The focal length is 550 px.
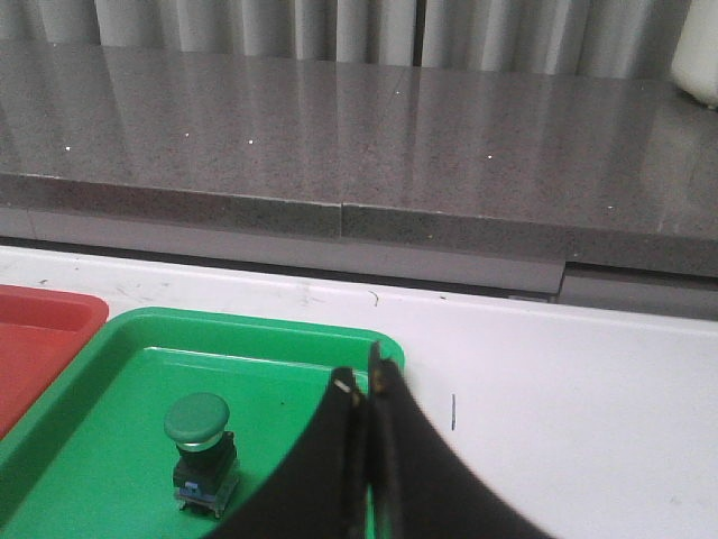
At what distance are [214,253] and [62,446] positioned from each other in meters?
0.265

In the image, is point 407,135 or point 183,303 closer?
point 183,303

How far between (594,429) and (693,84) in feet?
2.244

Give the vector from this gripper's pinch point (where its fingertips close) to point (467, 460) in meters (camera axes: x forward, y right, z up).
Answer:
(0.287, 0.078, -0.116)

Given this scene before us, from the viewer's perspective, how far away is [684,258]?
0.515 meters

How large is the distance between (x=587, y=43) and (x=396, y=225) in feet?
2.497

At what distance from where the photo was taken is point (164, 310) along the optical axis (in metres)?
0.497

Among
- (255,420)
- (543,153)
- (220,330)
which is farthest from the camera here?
(543,153)

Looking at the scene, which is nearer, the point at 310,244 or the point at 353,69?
the point at 310,244

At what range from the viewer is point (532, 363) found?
0.493 meters

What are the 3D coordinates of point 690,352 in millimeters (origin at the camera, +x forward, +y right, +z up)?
(510, 306, -87)

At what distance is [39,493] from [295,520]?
1.260ft

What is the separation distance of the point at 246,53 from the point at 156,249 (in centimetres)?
65.1

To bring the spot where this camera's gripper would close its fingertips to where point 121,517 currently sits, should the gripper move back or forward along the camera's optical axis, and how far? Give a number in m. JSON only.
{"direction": "forward", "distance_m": 0.240}

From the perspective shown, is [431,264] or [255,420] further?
[431,264]

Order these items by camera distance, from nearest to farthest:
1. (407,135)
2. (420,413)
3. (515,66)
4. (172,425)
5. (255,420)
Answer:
(420,413)
(172,425)
(255,420)
(407,135)
(515,66)

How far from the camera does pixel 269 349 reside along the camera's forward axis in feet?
1.584

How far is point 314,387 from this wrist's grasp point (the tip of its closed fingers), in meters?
0.354

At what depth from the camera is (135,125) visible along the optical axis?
731 millimetres

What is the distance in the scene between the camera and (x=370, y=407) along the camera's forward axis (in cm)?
9.4

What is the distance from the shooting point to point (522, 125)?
2.544ft

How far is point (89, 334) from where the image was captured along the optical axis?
469 millimetres

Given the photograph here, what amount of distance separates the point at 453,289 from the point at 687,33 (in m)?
0.656

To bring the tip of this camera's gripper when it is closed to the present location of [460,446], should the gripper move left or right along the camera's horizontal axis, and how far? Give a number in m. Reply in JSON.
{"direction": "right", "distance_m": 0.075}

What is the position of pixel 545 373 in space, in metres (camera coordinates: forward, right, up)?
(0.482, 0.165, -0.101)

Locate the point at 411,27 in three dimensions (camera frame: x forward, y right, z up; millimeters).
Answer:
(1082, 108, 445)

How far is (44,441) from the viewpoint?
1.257ft
